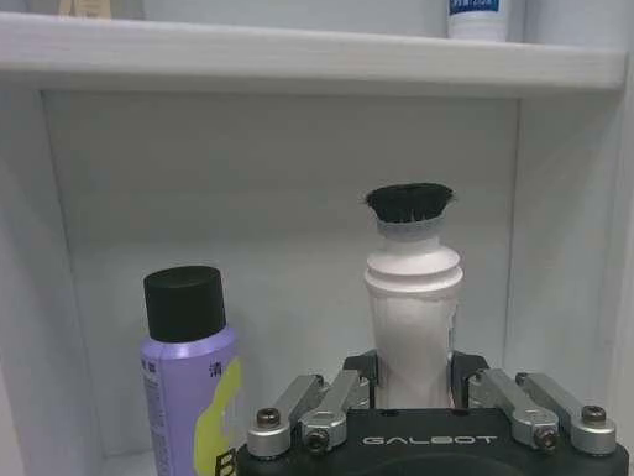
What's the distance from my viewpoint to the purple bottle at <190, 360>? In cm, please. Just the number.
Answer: 21.3
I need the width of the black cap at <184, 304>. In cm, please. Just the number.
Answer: 3.2
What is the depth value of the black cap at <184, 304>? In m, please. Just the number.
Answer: 0.210
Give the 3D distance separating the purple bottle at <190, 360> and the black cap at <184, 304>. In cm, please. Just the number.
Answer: 2.5
